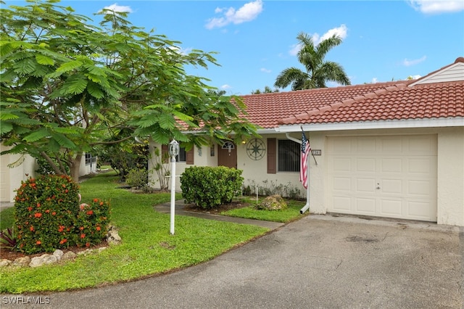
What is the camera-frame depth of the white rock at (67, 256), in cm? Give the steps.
Edge pixels: (60, 258), (76, 255)
Real size across the line of sight ~ 26.8 cm
Apparent size = sqrt((76 - 60)**2 + (258 - 255)**2) = 16 px
Focal length ~ 330 px
Depth = focal length * real size / apparent size = 330 * 26.8 / 16 = 552.8 cm
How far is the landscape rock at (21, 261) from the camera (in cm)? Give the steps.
Edge pixels: (12, 263), (30, 259)
Real size across the line of sight ~ 29.3 cm
Apparent size = sqrt((30 - 12)**2 + (263 - 259)**2) = 18 px
Depth = focal length * real size / apparent size = 330 * 29.3 / 18 = 537.2 cm
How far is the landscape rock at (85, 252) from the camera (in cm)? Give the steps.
Edge pixels: (76, 255), (91, 250)
Real size across the line of sight ~ 28.2 cm
Apparent size = sqrt((91 - 76)**2 + (255 - 250)**2) = 16 px
Depth = focal length * real size / apparent size = 330 * 28.2 / 16 = 581.6 cm
